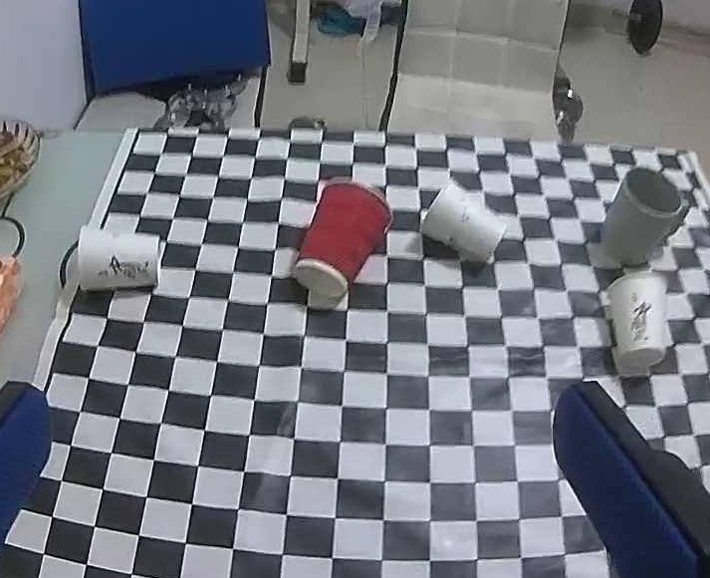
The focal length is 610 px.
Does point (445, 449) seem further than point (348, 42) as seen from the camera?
No

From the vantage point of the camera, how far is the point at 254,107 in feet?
4.399

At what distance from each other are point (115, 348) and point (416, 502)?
0.350 meters

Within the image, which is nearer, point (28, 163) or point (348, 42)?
point (28, 163)

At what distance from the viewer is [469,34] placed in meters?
1.352

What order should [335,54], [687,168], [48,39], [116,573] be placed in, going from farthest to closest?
[335,54]
[48,39]
[687,168]
[116,573]

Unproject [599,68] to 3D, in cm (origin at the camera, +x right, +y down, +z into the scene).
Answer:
(104.3, -88.3, 229.7)

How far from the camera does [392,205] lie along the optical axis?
30.54 inches

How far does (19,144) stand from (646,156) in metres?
0.957

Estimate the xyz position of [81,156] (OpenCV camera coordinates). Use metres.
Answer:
(-0.392, -0.182, 0.801)

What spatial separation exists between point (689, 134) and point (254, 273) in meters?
2.073

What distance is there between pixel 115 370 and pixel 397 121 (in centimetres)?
94.0

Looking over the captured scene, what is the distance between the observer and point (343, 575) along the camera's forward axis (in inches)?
19.97

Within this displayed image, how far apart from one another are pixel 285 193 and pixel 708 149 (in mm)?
1969

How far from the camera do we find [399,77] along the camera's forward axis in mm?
1437

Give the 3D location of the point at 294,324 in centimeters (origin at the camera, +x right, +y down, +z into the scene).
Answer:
(-6.5, 3.9, 66.1)

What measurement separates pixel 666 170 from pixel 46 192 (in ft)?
3.018

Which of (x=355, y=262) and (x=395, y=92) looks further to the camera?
(x=395, y=92)

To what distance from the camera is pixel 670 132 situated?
6.857ft

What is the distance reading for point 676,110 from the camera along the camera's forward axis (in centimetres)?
218.4

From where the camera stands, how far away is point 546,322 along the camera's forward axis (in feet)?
2.252

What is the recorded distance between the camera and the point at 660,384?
0.643 m

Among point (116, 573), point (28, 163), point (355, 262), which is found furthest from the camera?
point (28, 163)
